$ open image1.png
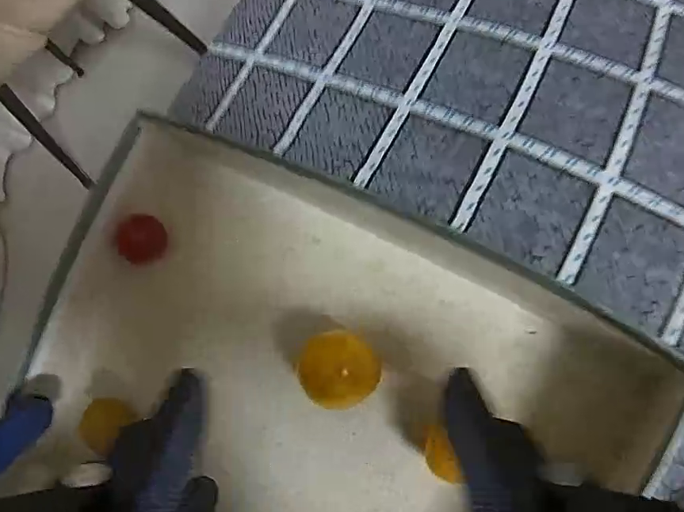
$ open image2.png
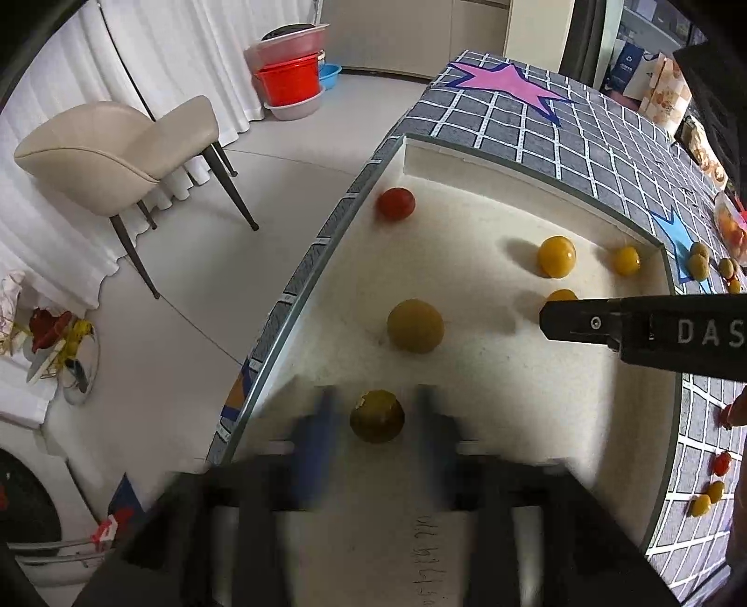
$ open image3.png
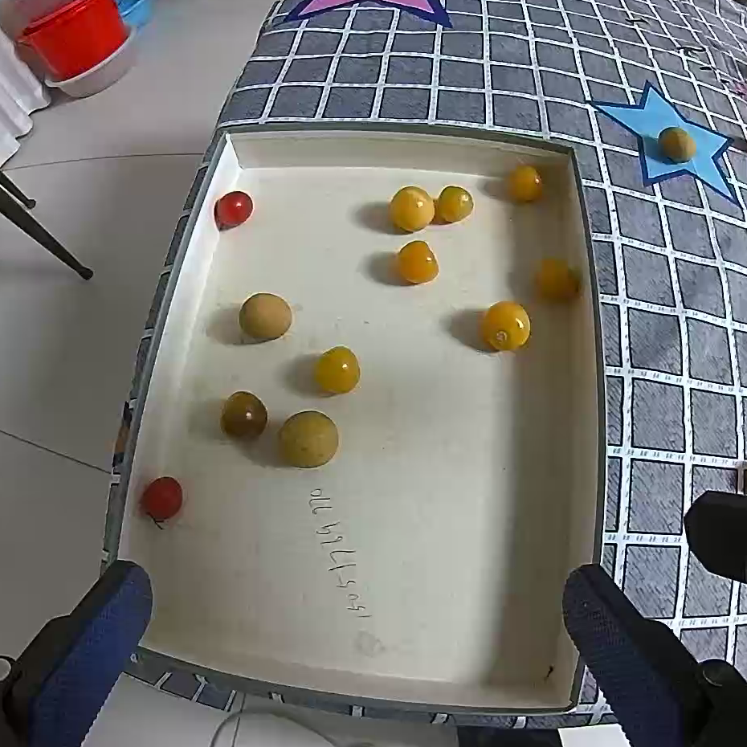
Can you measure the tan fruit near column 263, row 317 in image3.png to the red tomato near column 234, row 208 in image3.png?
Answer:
80 mm
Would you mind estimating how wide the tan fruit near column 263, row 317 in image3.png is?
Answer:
26 mm
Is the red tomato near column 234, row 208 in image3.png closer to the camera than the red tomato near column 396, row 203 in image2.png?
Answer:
no
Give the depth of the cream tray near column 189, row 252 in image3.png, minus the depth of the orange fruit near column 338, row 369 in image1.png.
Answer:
108 mm
